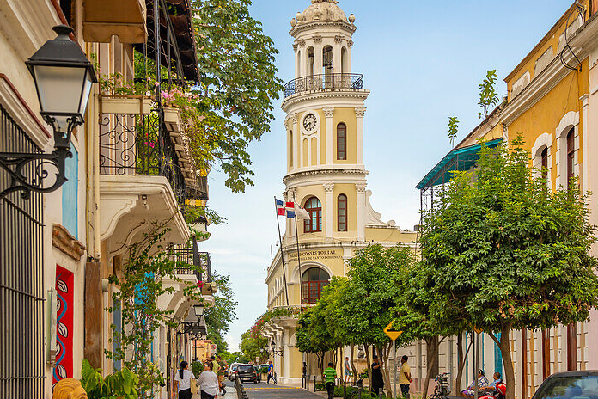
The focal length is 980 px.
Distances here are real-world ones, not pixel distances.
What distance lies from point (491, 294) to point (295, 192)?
179 ft

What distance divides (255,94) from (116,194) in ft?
32.6

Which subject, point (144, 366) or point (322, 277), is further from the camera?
point (322, 277)

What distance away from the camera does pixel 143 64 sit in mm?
21078

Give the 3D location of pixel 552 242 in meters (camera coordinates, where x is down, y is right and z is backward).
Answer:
(0.77, 4.53, -17.44)

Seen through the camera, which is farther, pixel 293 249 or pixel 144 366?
pixel 293 249

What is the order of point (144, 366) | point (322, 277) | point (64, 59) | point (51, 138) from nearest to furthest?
1. point (64, 59)
2. point (51, 138)
3. point (144, 366)
4. point (322, 277)

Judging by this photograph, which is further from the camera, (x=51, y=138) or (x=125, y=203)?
(x=125, y=203)

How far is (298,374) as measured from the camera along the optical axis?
250 ft

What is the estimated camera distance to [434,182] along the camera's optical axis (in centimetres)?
3694

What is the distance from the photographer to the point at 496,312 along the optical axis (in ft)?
56.8

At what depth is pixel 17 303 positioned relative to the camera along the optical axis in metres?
8.17

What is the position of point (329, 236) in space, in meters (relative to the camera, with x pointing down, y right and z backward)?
(2.70, 2.20, -70.45)

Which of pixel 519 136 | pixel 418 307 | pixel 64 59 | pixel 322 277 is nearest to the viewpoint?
pixel 64 59

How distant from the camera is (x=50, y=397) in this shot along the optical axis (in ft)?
32.8

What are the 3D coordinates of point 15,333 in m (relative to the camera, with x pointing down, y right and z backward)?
(1.11, -2.36, -8.10)

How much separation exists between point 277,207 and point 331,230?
8082mm

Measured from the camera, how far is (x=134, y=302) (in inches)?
722

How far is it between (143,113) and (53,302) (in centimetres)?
502

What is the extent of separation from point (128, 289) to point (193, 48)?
17.6 feet

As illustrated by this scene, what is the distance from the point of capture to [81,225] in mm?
12229

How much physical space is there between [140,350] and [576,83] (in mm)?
14654

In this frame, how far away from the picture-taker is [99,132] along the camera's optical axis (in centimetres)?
1354
